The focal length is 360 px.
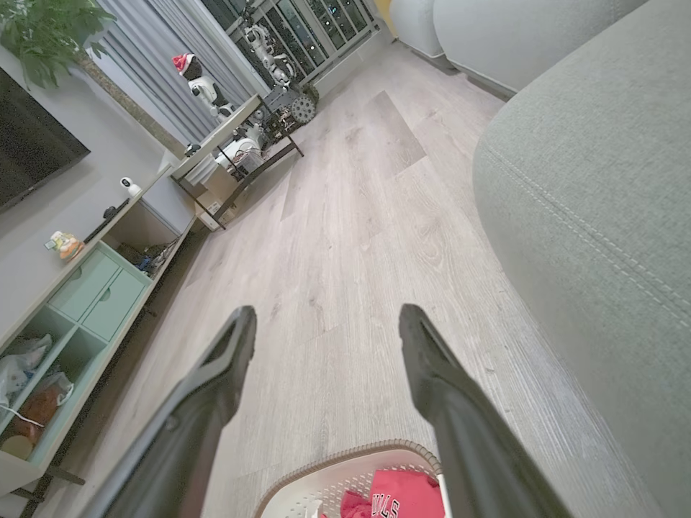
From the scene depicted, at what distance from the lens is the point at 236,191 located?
2.447m

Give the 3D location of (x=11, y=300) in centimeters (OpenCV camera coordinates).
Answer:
(-156.1, 19.5, 157.1)

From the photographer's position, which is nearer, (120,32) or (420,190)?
(420,190)

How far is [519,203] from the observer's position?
0.346 metres

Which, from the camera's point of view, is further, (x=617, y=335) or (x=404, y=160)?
(x=404, y=160)

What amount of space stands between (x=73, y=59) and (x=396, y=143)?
9.213 ft

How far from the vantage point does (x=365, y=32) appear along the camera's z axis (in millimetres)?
3538

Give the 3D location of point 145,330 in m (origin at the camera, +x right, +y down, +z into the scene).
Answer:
(-1.127, 0.405, 1.962)

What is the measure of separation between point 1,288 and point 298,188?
1.512 metres

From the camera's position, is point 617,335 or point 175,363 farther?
point 175,363

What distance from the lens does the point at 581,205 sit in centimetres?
28.4

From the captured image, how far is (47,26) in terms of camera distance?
2.558 meters

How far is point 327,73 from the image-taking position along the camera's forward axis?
11.799ft

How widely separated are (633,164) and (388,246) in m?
0.805

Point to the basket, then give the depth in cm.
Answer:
(354, 460), 49.0 cm

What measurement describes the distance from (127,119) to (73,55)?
0.588 meters

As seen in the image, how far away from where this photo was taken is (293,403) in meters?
0.844

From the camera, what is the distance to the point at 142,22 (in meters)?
3.161
